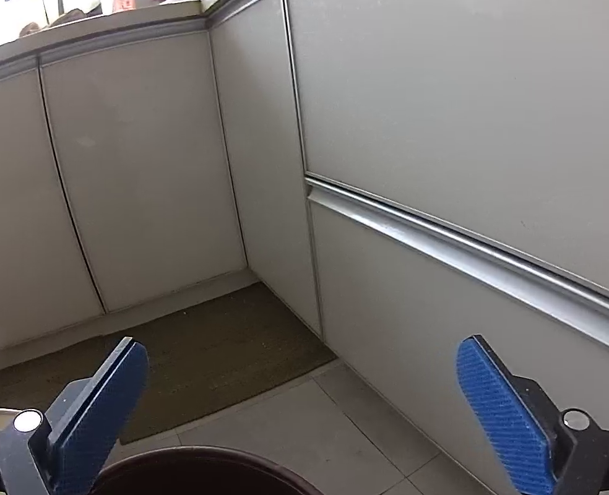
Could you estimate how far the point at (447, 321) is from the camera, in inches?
15.0 in
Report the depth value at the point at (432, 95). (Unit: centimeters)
30.8 cm
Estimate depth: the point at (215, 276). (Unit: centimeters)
98.4 cm
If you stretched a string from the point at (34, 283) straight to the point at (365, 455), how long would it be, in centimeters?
80.4 cm
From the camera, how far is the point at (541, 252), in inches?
10.1 in
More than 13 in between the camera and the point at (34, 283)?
yes
